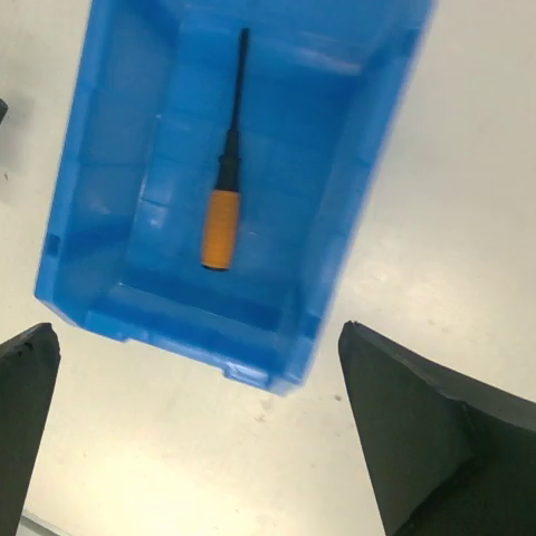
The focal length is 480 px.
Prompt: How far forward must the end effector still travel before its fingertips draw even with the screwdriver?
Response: 14.1 cm

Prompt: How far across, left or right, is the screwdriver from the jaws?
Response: 1.0 cm right

